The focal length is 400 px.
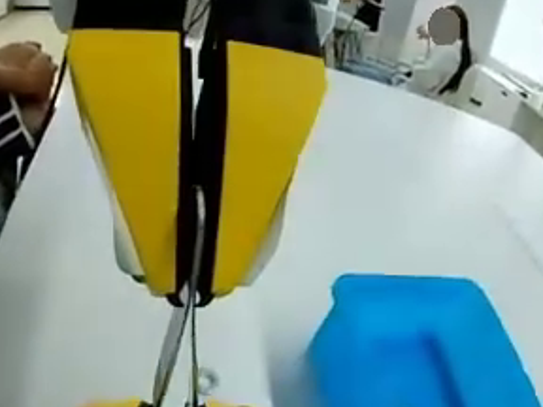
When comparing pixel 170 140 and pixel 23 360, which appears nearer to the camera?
pixel 170 140

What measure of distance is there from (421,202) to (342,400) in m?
0.304

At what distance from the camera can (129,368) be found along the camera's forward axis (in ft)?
0.589

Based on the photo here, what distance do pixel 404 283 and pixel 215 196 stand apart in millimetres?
183

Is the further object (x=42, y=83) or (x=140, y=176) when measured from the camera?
(x=42, y=83)

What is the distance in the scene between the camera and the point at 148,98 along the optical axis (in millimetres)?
65

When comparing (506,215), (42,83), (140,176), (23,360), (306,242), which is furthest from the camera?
(42,83)

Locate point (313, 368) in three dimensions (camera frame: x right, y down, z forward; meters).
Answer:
(0.028, 0.094, 0.217)

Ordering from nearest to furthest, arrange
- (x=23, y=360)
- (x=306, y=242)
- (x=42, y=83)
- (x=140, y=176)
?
1. (x=140, y=176)
2. (x=23, y=360)
3. (x=306, y=242)
4. (x=42, y=83)

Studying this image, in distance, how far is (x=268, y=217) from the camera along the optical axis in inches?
2.78

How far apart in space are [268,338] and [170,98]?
0.187 metres

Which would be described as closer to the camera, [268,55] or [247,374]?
[268,55]

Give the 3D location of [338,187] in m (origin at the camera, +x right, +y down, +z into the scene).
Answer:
(0.068, -0.016, 0.399)

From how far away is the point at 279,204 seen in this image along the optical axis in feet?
0.239

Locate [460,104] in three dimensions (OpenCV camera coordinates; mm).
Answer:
(1943, -979, 3614)

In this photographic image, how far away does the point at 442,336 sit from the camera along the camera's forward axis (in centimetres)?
25.4

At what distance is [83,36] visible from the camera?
0.063 meters

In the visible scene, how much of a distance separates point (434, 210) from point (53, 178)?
39.1 centimetres

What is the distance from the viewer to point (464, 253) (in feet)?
1.249

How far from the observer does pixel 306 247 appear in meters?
0.306

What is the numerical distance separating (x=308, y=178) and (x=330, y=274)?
0.433 ft

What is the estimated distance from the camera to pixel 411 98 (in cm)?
86.1

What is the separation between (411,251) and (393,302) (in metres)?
0.135
